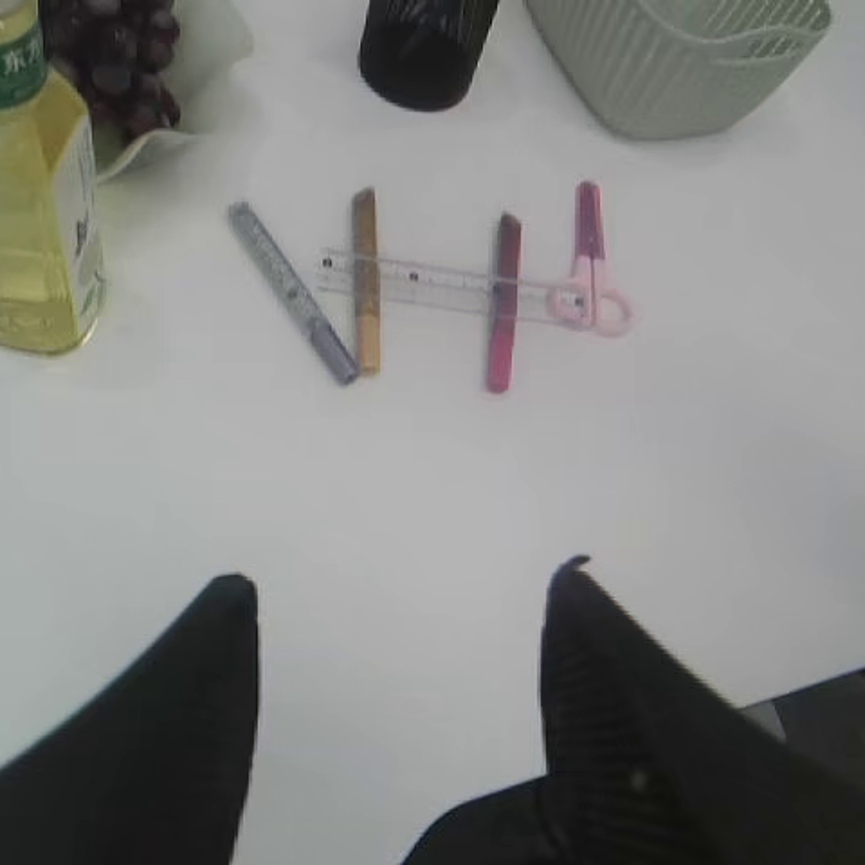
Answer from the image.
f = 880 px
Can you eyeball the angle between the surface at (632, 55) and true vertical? 7 deg.
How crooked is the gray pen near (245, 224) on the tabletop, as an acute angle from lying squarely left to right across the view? 56 deg.
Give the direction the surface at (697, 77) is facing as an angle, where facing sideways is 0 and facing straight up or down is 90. 5 deg.
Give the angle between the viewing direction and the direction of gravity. 32 deg.
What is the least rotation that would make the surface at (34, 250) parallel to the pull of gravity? 3 deg.
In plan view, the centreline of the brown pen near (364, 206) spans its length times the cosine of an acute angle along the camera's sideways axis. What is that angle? 87 deg.
